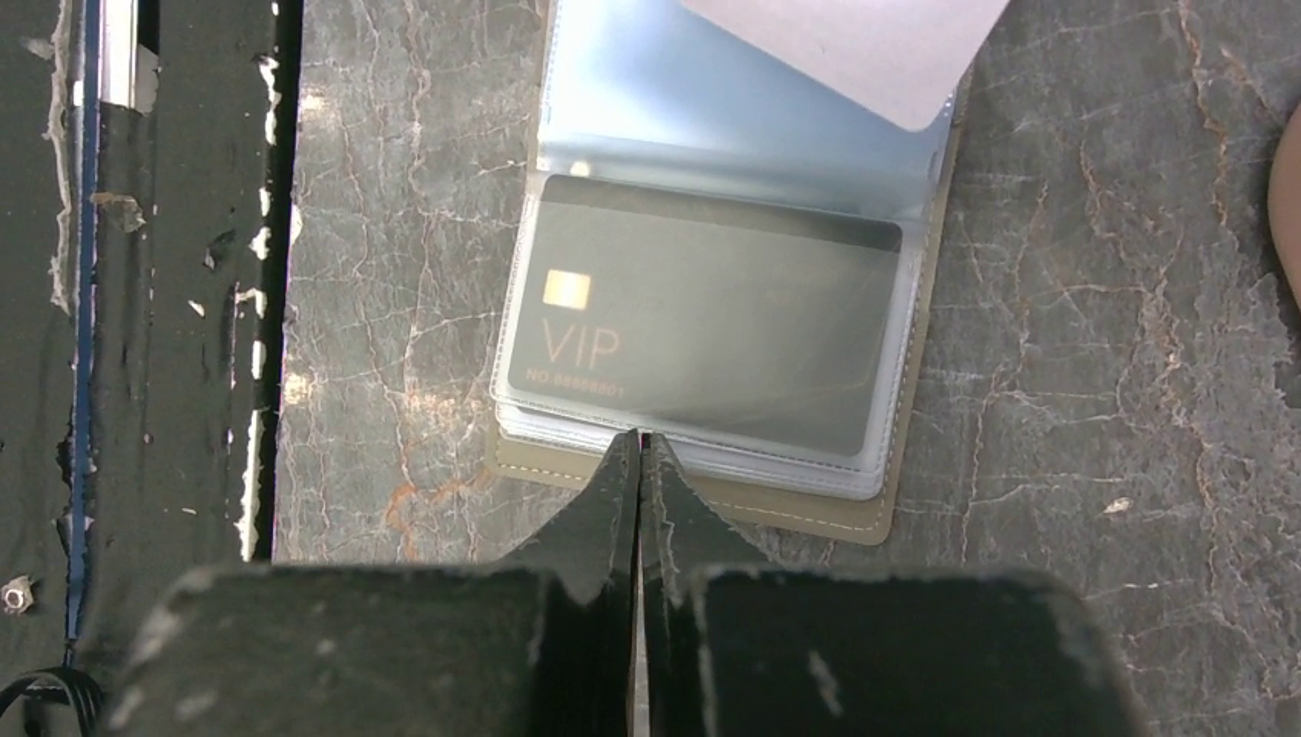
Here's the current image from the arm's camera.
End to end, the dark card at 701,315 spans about 8.5 cm.
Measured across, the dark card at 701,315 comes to 5.3 cm.
